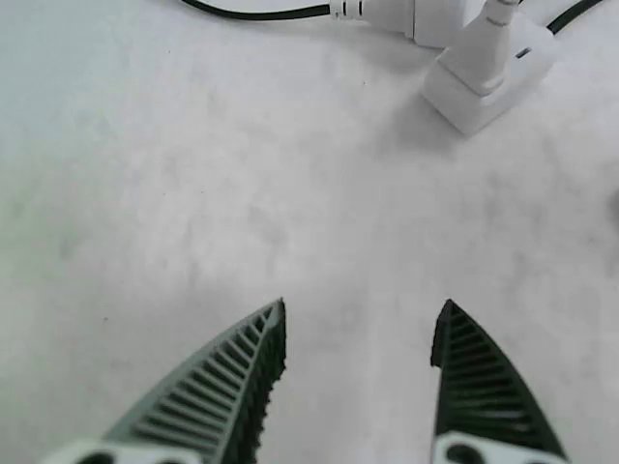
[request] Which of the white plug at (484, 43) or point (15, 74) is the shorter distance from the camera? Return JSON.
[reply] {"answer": "white plug at (484, 43)"}
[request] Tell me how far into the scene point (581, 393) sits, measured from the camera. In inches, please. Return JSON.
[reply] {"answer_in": 5.6}
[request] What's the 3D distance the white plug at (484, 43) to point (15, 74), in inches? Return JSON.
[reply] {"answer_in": 8.4}
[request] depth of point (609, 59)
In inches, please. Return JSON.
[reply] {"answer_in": 7.4}
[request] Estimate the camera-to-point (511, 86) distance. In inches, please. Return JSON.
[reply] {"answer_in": 6.5}
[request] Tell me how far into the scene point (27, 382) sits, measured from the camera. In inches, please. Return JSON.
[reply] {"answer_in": 6.3}
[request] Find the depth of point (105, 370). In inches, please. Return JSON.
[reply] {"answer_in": 6.2}
